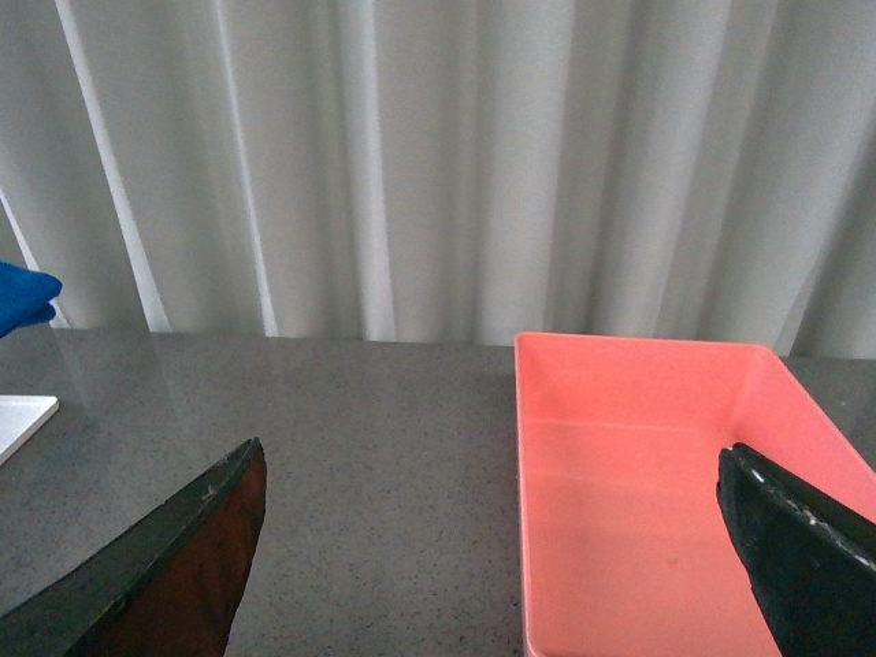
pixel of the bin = (643, 493)
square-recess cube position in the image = not in this picture
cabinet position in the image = not in the image
